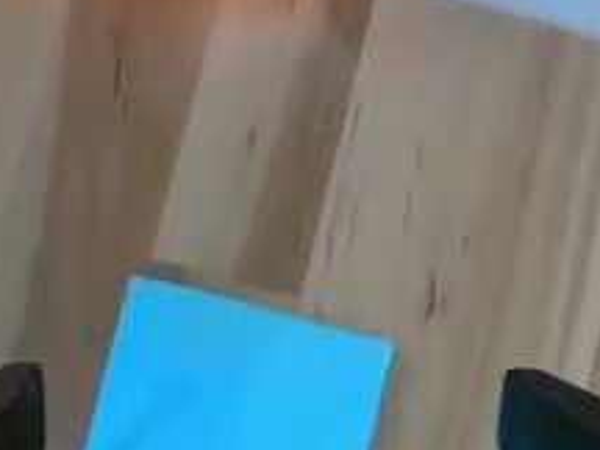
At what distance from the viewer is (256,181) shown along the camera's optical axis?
26.5 cm

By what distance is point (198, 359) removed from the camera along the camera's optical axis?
254 mm

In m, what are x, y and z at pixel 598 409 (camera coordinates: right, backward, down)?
(0.031, -0.097, 0.019)

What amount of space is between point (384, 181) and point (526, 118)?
47 millimetres

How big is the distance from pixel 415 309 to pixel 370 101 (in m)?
0.063

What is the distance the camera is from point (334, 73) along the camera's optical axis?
0.269 meters

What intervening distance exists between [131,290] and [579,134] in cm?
14.0

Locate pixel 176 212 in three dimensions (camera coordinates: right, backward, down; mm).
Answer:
(-37, -261, -4)

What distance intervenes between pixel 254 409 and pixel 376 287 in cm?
5.1

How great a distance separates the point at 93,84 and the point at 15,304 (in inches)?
2.66

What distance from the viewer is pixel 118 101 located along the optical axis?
0.260 meters

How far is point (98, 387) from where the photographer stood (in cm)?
25.4

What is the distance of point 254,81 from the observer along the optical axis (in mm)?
266

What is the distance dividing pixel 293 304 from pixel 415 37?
8.7 centimetres

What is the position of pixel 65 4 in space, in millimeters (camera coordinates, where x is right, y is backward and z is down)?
(-69, -260, -65)

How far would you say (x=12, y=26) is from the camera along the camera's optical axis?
25.8cm

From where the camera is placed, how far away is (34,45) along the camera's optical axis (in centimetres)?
25.8

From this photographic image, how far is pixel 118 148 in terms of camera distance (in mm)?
259
